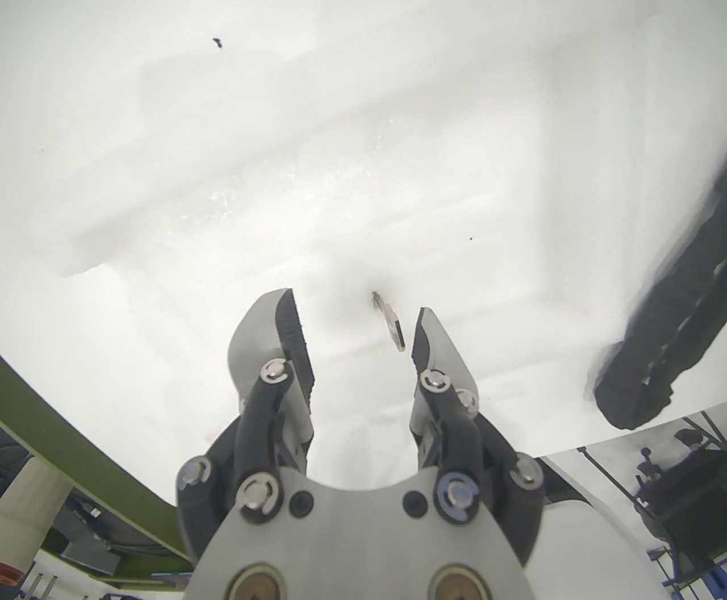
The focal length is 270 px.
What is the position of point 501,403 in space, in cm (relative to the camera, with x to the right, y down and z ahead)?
(12.3, 7.9, 23.2)

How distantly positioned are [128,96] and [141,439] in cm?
26.2

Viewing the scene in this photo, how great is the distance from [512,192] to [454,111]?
0.157 feet

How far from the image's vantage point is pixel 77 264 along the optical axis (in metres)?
0.146

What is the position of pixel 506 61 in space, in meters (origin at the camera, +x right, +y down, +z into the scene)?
(0.064, -0.110, 0.110)

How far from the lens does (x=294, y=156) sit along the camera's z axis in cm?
12.5

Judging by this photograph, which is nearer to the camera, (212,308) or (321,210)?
(321,210)

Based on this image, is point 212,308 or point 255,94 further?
point 212,308

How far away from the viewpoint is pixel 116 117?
0.388 feet

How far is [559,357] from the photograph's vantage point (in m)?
0.207

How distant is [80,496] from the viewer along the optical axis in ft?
1.254

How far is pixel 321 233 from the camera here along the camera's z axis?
141mm

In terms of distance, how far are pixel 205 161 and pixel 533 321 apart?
0.693ft

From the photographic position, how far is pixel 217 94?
11.7 centimetres

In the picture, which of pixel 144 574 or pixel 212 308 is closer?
pixel 212 308

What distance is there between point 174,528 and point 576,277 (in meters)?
0.604

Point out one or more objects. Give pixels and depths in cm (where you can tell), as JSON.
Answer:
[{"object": "tray", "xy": [455, 169], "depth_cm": 12.8}, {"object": "key", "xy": [395, 325]}]

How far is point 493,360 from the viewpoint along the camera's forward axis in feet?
0.650
